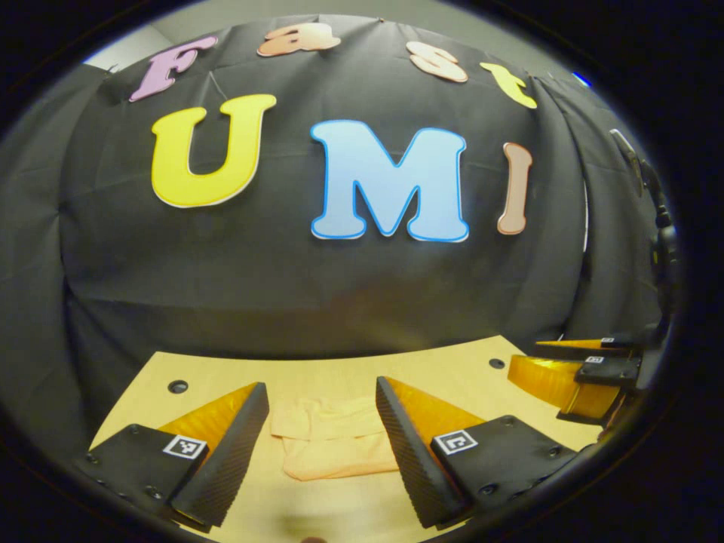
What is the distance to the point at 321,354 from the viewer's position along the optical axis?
0.407 meters

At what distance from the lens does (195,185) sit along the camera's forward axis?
0.288 m

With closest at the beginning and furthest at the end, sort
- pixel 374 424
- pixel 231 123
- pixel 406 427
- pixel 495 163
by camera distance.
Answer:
pixel 406 427, pixel 374 424, pixel 231 123, pixel 495 163

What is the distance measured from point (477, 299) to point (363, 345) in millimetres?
253

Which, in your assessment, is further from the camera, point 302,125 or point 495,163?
point 495,163

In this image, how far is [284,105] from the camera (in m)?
0.292

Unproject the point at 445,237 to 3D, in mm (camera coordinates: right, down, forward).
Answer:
(147, -65, 400)

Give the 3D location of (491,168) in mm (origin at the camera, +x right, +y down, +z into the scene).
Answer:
(269, -228, 393)

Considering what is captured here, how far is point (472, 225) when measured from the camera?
1.349 feet

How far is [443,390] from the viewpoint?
29.3cm

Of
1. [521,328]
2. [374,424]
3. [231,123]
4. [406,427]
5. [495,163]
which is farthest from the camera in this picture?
[521,328]

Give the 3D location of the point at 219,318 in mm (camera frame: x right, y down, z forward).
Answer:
(-235, 91, 345)

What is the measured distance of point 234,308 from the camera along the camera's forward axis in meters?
0.348

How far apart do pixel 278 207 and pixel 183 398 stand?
34.5cm

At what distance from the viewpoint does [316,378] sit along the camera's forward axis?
0.308 meters

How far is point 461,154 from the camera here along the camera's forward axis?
0.373 m

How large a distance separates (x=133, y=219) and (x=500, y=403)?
26.65 inches

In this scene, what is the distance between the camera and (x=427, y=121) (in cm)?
34.3

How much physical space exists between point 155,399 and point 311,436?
215 millimetres

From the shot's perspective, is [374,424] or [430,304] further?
[430,304]

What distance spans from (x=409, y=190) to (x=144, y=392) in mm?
528

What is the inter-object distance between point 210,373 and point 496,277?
1.837 ft

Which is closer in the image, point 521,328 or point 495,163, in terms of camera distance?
point 495,163
